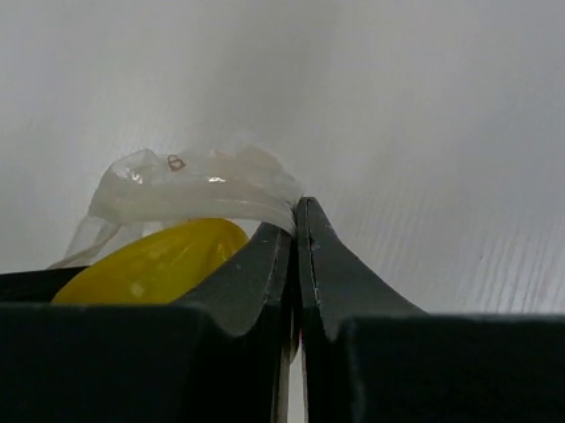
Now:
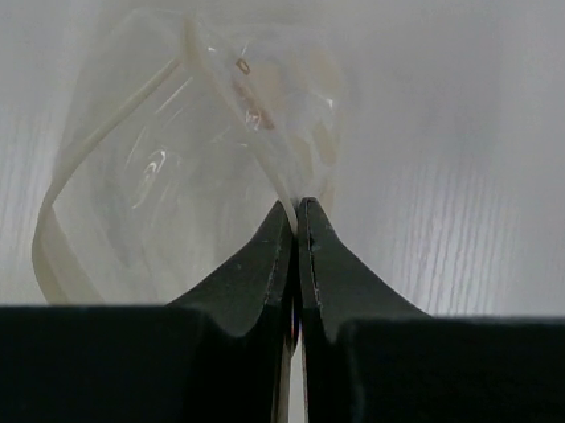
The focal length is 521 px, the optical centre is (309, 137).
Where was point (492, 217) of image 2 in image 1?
out of view
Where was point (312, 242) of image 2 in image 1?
on the gripper
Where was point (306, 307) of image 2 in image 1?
on the gripper
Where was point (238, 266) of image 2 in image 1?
on the gripper
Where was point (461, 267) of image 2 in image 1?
out of view
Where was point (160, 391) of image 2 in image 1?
on the gripper
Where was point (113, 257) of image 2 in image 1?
[274, 184]
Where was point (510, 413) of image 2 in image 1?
on the gripper
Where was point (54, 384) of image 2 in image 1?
on the gripper
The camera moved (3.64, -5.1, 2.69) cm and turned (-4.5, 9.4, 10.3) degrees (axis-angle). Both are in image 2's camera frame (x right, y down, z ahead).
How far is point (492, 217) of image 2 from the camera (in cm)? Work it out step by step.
In image 1: out of view, so can't triangulate
Depth by eye ~ 27.7 cm
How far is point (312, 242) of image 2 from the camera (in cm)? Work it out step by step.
In image 1: it moves with the camera, so can't triangulate
Depth by eye ~ 10.9 cm
